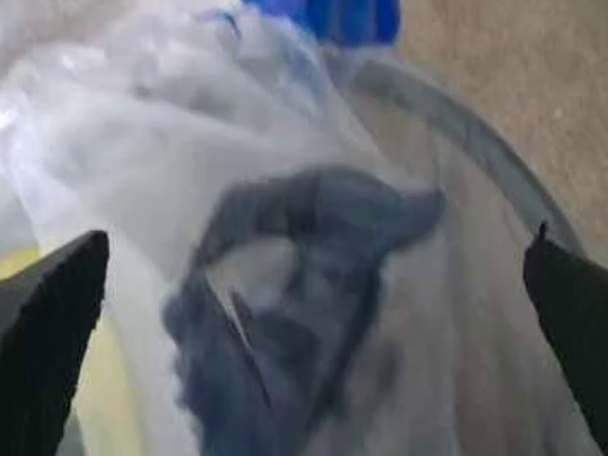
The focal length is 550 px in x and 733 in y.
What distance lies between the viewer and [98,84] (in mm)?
216

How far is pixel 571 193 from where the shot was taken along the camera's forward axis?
17.66 inches

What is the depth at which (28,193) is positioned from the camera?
20.5cm

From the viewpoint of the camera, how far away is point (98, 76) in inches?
8.58

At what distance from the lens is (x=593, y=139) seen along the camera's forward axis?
1.524ft

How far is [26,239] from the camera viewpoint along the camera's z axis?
0.198 m

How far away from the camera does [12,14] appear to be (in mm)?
366

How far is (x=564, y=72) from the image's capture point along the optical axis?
505mm
